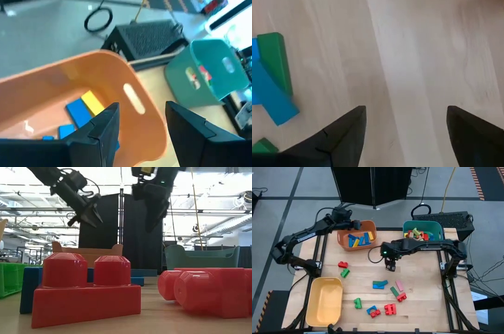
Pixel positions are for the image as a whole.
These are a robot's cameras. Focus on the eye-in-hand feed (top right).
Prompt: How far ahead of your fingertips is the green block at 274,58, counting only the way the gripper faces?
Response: 0.118m

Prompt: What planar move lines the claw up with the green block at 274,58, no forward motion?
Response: 0.140m to the left, 0.002m up

